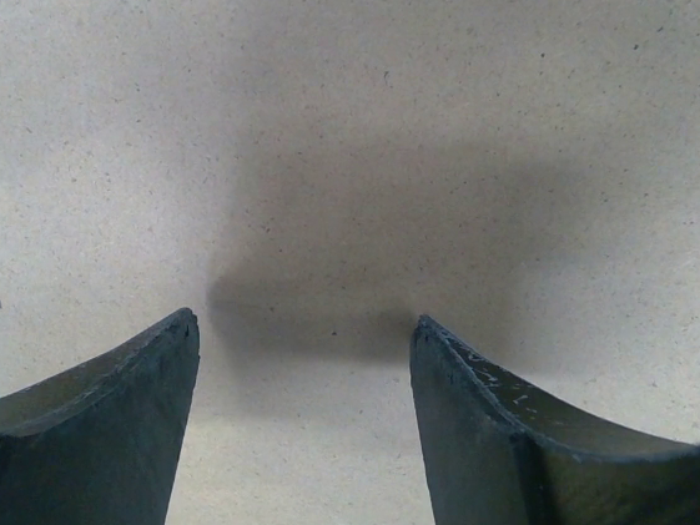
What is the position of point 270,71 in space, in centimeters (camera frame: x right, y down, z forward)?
(-2.0, -4.6, 13.0)

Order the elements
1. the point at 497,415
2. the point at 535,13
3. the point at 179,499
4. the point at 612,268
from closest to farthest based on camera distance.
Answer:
the point at 497,415 → the point at 535,13 → the point at 612,268 → the point at 179,499

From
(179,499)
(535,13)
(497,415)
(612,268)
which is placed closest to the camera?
(497,415)

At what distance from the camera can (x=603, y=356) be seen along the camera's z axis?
0.158 metres

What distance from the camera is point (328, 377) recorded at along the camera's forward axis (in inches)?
6.64

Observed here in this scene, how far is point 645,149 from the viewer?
132 millimetres

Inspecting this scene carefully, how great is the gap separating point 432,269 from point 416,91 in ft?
0.158

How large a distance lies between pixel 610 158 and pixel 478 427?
0.083 meters

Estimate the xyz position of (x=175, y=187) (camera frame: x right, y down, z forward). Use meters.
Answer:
(-0.047, -0.020, 0.144)

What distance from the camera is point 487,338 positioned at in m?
0.158

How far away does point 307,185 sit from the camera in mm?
141

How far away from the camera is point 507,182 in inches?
5.43

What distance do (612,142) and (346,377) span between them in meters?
0.098

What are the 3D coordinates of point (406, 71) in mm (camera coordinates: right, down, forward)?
(13, -45, 128)

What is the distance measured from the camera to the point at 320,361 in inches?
6.54

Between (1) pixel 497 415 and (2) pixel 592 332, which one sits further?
(2) pixel 592 332

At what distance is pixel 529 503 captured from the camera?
0.211 feet

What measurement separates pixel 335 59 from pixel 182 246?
0.066 m

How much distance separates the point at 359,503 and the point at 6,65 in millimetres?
175

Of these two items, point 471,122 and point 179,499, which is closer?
point 471,122

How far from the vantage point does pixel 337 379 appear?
0.169 m

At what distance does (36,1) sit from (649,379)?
194 millimetres

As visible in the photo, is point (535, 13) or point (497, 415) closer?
point (497, 415)
